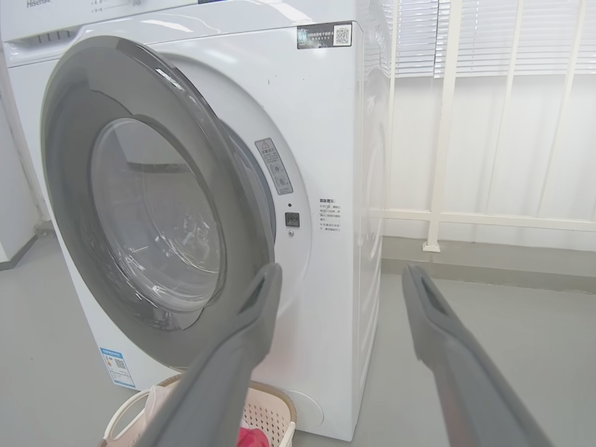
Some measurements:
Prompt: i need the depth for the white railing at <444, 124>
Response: Somewhere near 105.7 cm.

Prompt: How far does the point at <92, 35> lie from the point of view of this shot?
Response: The depth is 47.4 cm.

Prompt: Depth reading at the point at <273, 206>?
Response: Approximately 49.3 cm.

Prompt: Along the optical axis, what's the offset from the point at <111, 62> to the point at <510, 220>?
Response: Estimated 71.1 cm.

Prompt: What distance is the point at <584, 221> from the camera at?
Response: Depth: 104.1 cm.

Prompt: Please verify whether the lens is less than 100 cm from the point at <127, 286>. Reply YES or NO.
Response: YES

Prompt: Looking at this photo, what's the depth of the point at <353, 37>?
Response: Its depth is about 36.1 cm.

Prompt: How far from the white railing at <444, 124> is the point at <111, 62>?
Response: Best guess: 102.0 cm.

